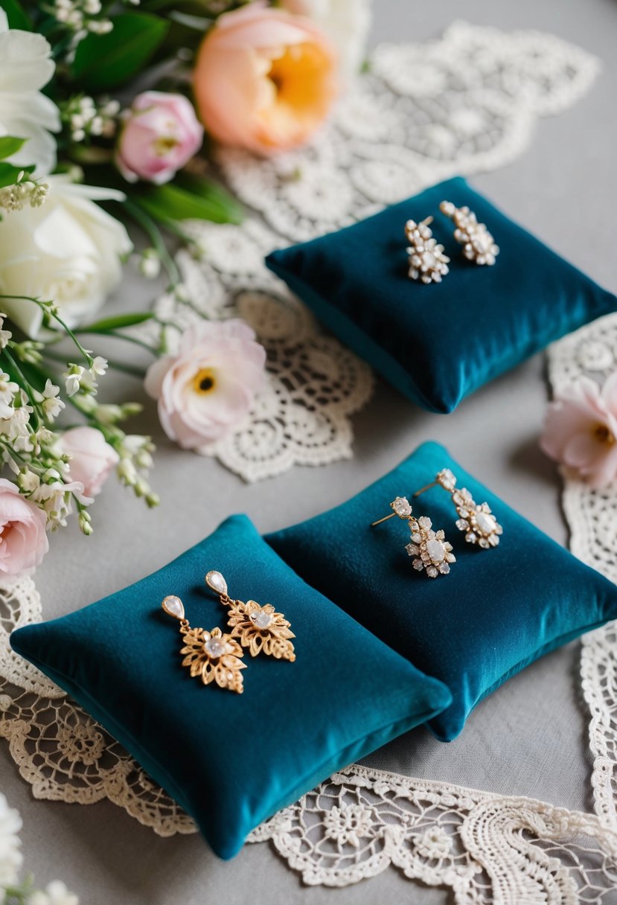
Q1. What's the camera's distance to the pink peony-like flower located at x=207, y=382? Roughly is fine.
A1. 53 centimeters

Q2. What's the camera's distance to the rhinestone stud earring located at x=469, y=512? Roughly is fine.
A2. 48 centimeters

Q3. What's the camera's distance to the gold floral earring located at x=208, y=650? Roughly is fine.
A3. 44 centimeters

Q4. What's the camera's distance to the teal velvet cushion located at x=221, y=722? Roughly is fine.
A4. 43 centimeters

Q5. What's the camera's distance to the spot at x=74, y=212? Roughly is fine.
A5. 52 centimeters

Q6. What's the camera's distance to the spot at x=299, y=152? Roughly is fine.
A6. 63 centimeters

